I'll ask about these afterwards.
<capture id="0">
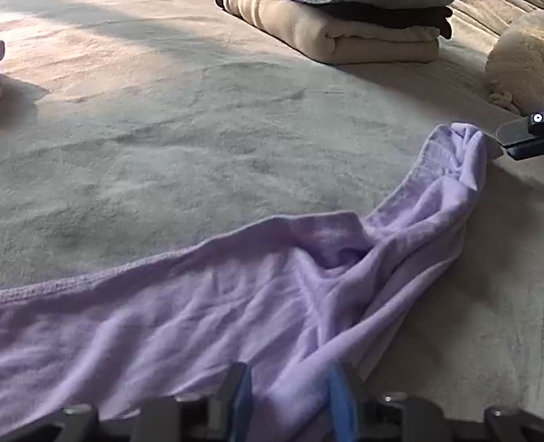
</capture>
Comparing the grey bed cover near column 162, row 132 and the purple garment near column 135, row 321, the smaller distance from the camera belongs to the purple garment.
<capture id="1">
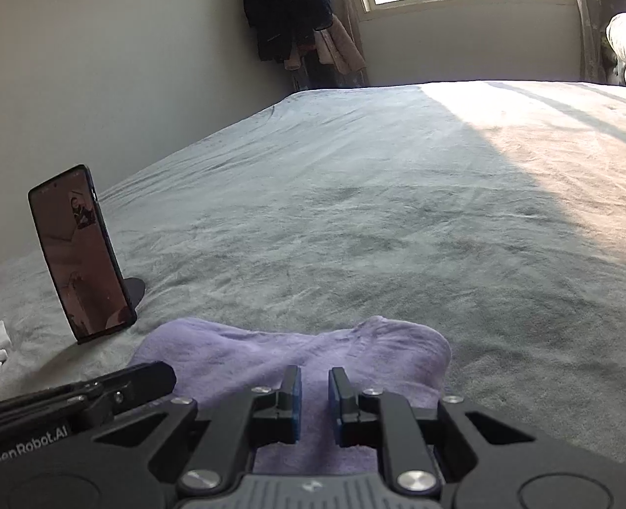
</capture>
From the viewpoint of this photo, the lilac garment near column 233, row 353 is 19 cm away.
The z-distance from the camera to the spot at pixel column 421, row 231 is 33 cm.
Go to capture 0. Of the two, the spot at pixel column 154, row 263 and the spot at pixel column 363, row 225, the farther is the spot at pixel column 363, row 225.
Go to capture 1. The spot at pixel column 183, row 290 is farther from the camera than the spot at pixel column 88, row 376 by 8 cm.
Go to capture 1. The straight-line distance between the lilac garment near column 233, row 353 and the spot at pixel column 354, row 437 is 12 cm.
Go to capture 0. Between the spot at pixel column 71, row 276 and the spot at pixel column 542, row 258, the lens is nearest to the spot at pixel column 71, row 276.
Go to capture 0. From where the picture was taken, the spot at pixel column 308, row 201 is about 26 cm away.
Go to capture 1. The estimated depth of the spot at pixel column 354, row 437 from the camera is 9 cm.
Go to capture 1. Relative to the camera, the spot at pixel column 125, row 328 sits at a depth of 32 cm.
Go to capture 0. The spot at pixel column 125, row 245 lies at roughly 21 cm from the camera.
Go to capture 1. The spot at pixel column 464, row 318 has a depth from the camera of 22 cm.
